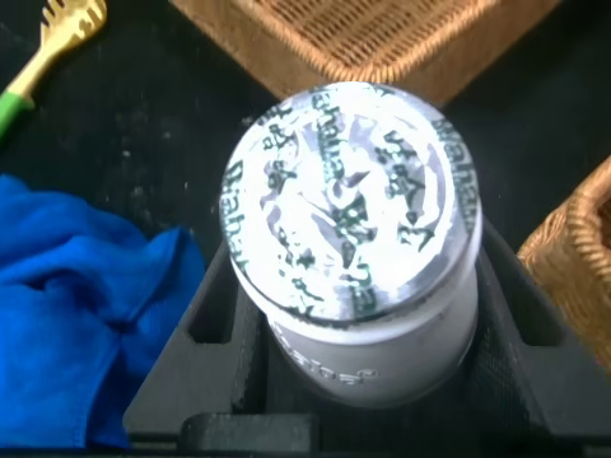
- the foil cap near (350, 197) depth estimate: 6.4 centimetres.
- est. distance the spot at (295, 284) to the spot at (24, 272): 19.1 centimetres.
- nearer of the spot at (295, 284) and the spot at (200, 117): The spot at (295, 284).
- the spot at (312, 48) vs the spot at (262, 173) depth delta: 12.5 centimetres.
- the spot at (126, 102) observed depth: 28.7 centimetres.
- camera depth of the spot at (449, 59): 20.6 centimetres.
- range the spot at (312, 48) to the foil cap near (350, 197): 15.3 centimetres.
